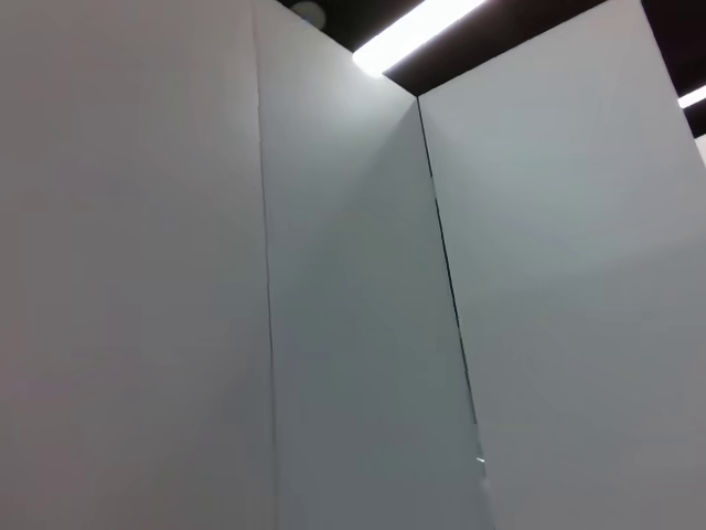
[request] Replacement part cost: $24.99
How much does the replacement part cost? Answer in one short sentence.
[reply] The replacement part costs $24.99.
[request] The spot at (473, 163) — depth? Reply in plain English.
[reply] The distance between the camera and the spot at (473, 163) comes out to 115.5 centimeters.
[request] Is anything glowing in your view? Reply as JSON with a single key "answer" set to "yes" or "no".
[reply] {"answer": "yes"}
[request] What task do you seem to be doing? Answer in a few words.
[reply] No clear task visible
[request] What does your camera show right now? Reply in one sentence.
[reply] I'm looking up at tall, plain pale panels with narrow seams between them, beneath a dark ceiling with bright strip lights.
